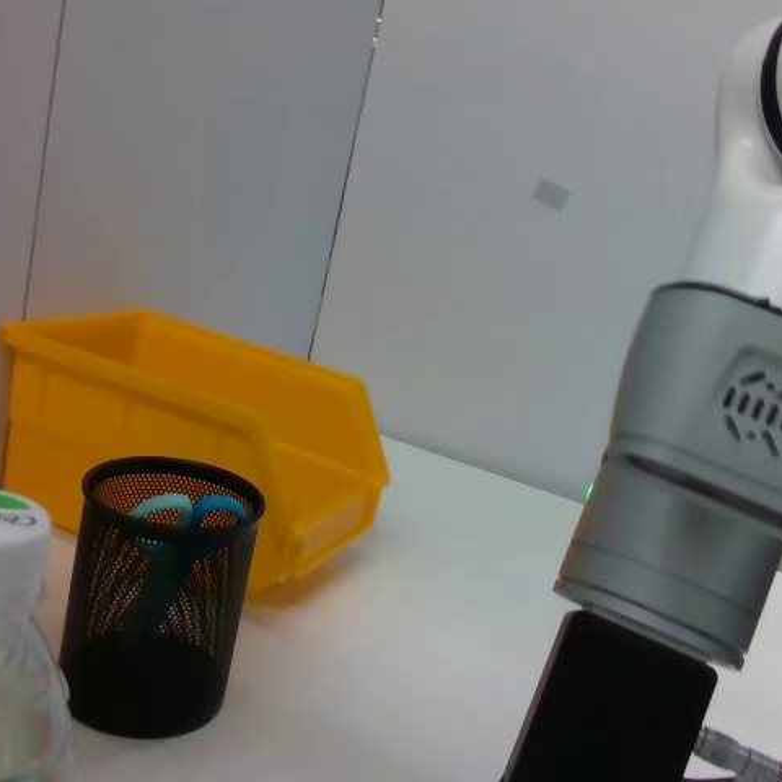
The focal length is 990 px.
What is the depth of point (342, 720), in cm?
49.3
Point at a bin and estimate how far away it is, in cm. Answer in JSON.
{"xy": [189, 424], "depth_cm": 55.9}
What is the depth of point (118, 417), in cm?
57.9
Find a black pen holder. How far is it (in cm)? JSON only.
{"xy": [152, 626], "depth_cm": 43.6}
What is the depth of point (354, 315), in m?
0.971
